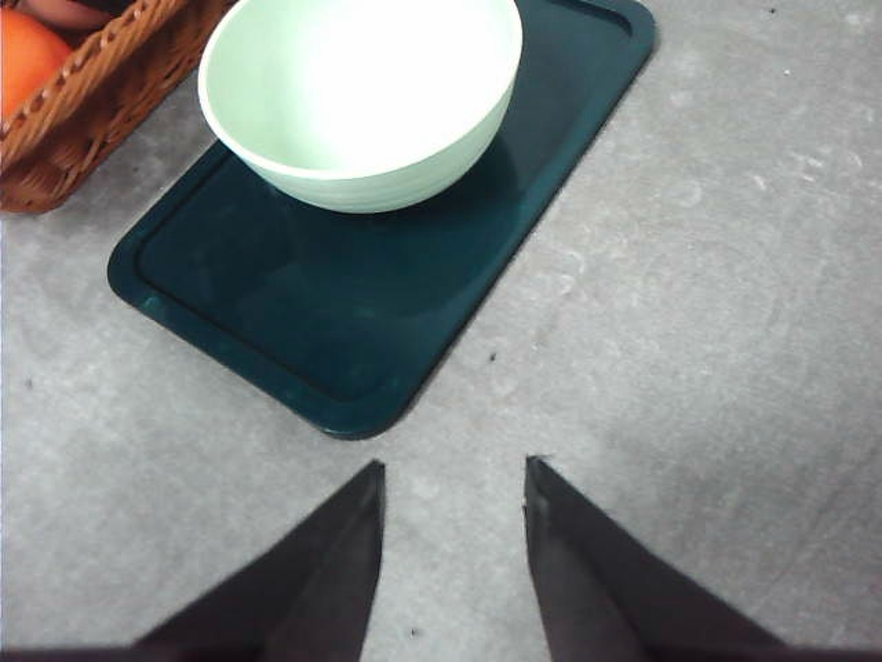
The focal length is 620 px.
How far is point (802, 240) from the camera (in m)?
0.264
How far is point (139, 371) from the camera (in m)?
0.272
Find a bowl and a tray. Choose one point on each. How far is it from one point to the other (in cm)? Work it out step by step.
Bowl: pixel (360, 104), depth: about 30.7 cm
Tray: pixel (335, 311), depth: about 27.1 cm
Offset in the image plane: about 10.3 cm
Depth offset = 30.7 - 27.1 = 3.6 cm
Straight-line distance = sqrt(offset in the image plane^2 + depth offset^2) = sqrt(10.3^2 + 3.6^2) = 10.9 cm
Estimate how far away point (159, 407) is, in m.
0.264
